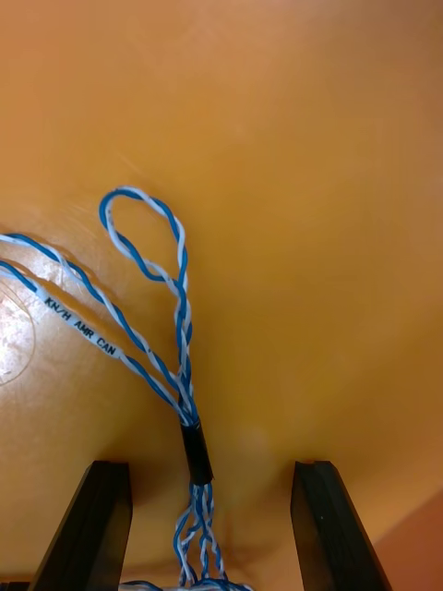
From where this photo was taken, how far away is point x=80, y=404?
Answer: Somewhere near 9.4 centimetres.
how far away is point x=413, y=350 from the camera in this shot
Answer: About 9.2 centimetres from the camera.
Checking: how far is point x=245, y=267 from my camera right now?
Answer: Estimated at 8.3 centimetres.
When you look at this picture and think about how far things are from the camera, which would you say is nearer, point x=85, y=231 or point x=420, y=549?
Answer: Point x=85, y=231 sits closer.
Tell me how far into the scene point x=159, y=124 sits, measured from the camera.
Answer: 7.3 centimetres.
How far is point x=426, y=453 away from point x=245, y=267?
Answer: I'd say 7.7 centimetres.
Estimate depth: point x=426, y=453.
Answer: 10.3 centimetres or so.
